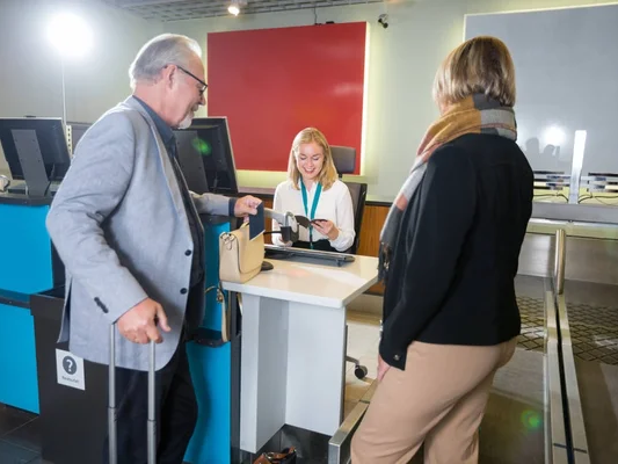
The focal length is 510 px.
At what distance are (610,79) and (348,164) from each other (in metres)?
2.16

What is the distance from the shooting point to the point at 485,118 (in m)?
1.16

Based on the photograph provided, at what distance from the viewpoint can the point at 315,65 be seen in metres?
4.82

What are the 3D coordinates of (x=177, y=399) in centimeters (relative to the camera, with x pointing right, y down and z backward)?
(-44, 56, -170)

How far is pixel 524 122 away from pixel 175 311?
3.60 m

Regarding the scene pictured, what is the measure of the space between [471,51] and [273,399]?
1.48m

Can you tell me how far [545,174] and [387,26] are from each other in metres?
1.92

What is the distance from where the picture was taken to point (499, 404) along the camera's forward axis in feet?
7.51

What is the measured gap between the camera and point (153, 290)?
4.64ft

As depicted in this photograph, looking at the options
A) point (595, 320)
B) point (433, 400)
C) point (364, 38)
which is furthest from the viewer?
point (364, 38)

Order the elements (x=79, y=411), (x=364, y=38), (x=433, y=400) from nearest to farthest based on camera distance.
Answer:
(x=433, y=400)
(x=79, y=411)
(x=364, y=38)

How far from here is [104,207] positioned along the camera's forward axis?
1.29 meters

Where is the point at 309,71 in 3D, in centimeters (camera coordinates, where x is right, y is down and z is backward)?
(0, -153, -485)

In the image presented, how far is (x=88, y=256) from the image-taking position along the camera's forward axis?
123 centimetres

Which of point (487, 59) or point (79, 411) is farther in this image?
point (79, 411)

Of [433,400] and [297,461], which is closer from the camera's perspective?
[433,400]

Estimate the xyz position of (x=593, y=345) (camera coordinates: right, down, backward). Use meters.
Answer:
(1.40, 0.56, -2.50)

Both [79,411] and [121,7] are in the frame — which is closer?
[79,411]

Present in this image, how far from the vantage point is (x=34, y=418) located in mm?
2414

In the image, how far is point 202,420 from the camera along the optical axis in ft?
6.45

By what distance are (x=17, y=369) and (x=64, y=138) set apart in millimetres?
1107

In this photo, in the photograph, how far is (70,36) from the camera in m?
4.28

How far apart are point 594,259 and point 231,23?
13.4 feet
